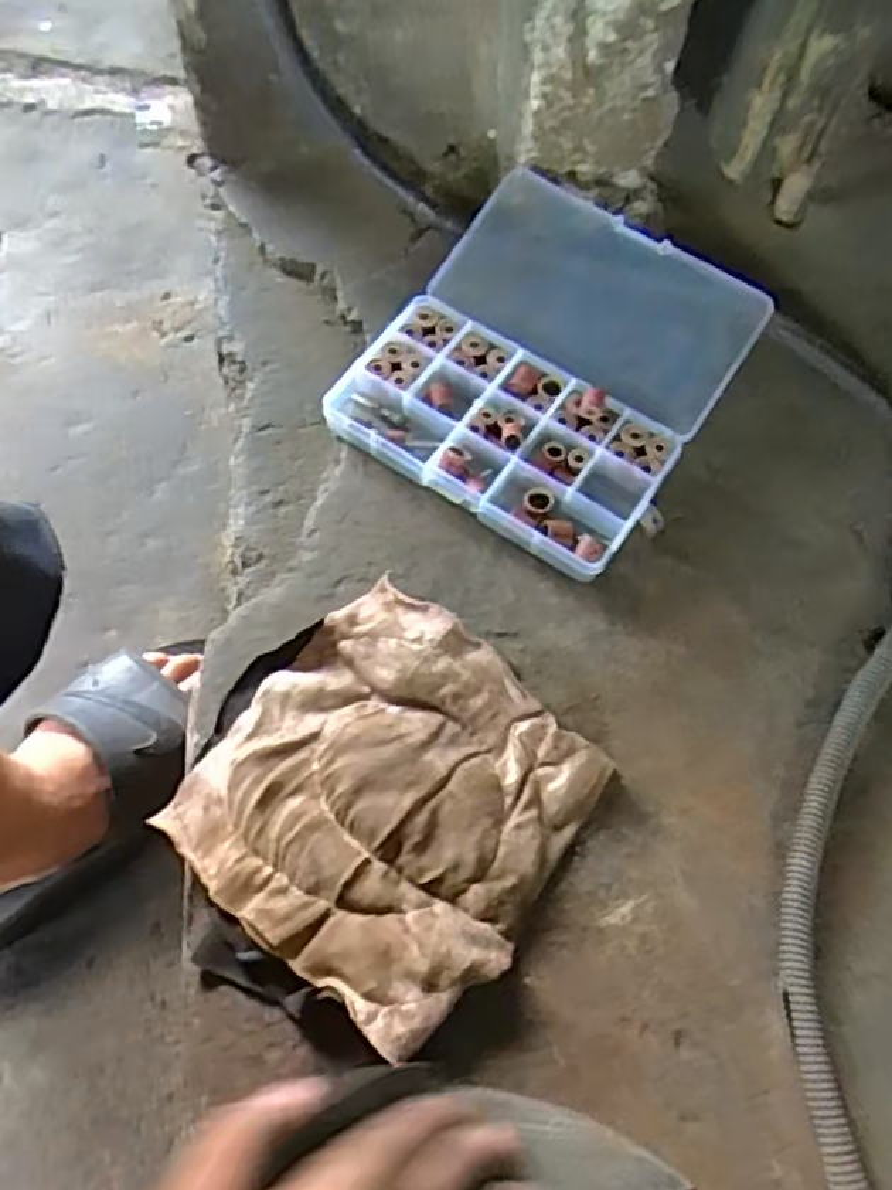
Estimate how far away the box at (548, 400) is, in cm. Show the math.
Endpoints: (627, 225), (457, 506)
True span ≈ 18.2 cm
Apparent span = sqrt((627 - 457)^2 + (506 - 225)^2) = 328 px
Focal length ≈ 870 px
Distance from the camera = focal length * true span / apparent span = 870 * 18.2 / 328 = 48.3 cm
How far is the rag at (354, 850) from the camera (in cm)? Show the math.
Endpoints: (449, 610), (247, 989)
True span ≈ 19.0 cm
Apparent span = sqrt((449 - 247)^2 + (989 - 610)^2) = 429 px
Distance from the camera = focal length * true span / apparent span = 870 * 19.0 / 429 = 38.5 cm
